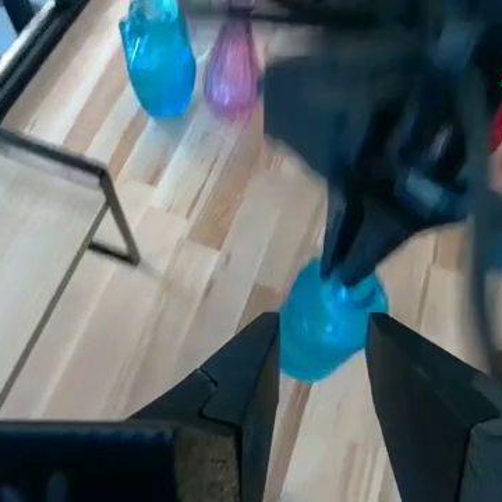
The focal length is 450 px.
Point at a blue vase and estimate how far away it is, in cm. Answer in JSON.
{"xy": [161, 60], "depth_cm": 44.3}
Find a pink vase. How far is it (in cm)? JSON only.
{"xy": [232, 70], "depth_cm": 48.9}
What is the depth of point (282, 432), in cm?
42.3
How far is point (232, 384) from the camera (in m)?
0.07
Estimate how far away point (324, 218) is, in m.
0.51
